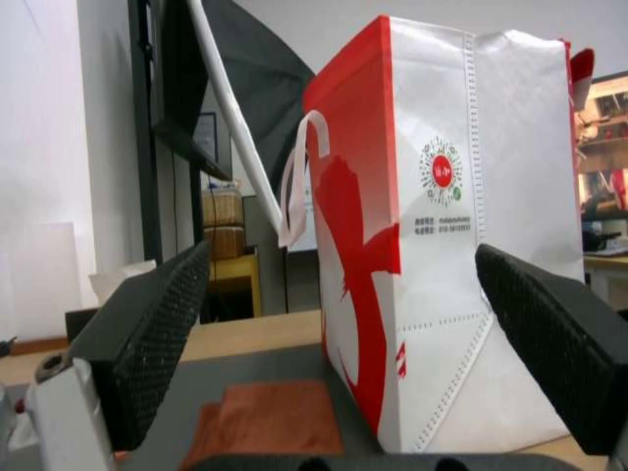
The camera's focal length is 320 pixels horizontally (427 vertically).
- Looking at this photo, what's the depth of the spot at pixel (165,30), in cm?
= 87.9
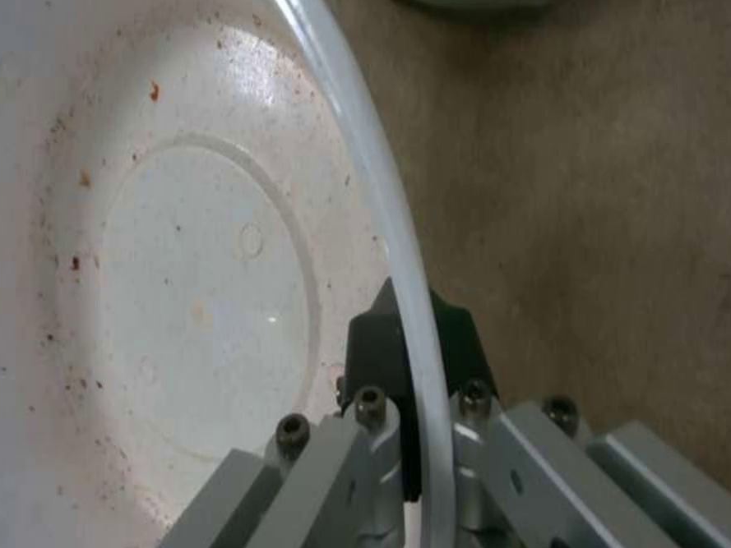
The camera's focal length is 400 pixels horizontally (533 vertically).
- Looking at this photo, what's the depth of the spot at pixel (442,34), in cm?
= 67.4
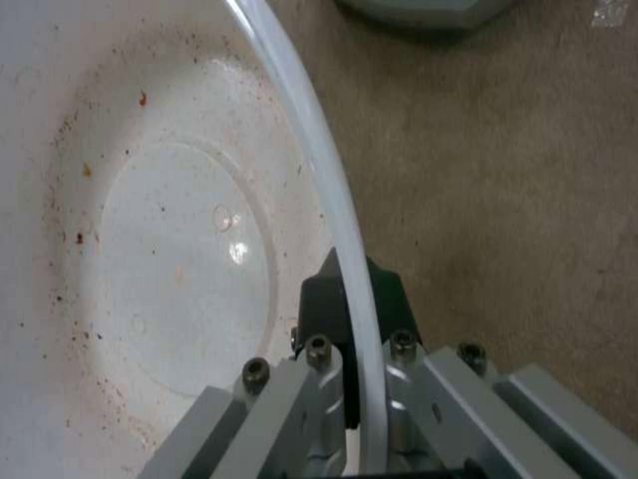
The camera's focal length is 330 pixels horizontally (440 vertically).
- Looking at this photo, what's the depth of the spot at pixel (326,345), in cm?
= 8.8
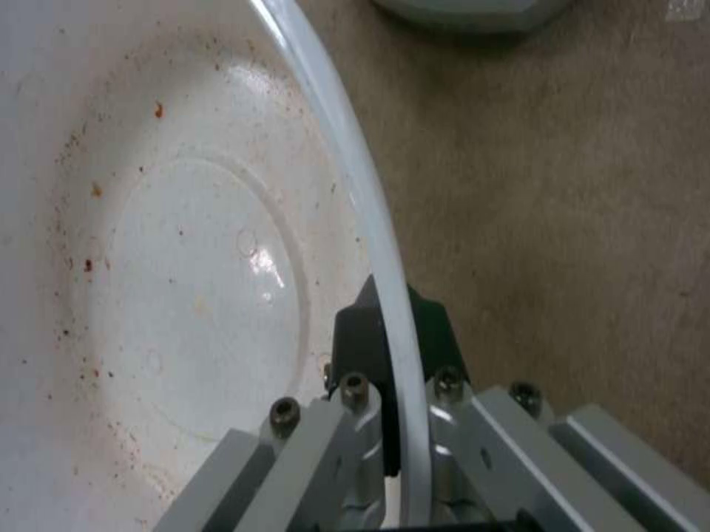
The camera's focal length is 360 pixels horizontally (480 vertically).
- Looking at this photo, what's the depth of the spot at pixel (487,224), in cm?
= 64.2
